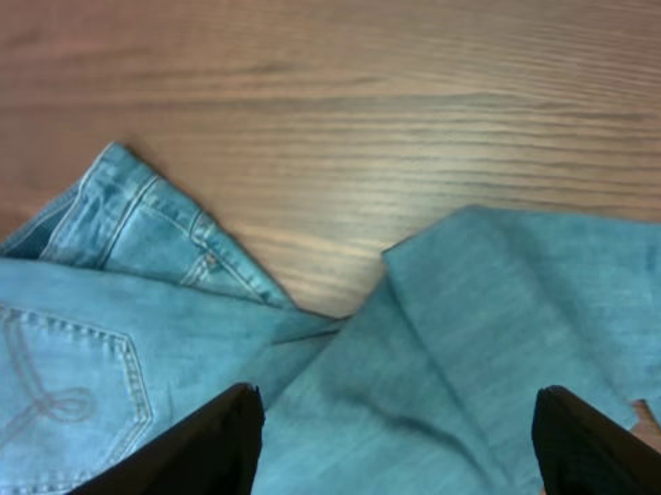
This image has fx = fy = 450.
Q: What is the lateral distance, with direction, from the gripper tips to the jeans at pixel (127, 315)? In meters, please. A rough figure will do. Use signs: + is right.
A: -0.19
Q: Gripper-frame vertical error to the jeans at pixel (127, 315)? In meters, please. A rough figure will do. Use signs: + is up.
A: -0.11
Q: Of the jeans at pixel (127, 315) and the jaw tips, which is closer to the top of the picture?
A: the jeans at pixel (127, 315)
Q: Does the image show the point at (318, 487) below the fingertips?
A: yes
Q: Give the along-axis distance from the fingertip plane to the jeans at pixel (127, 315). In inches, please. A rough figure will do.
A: 8
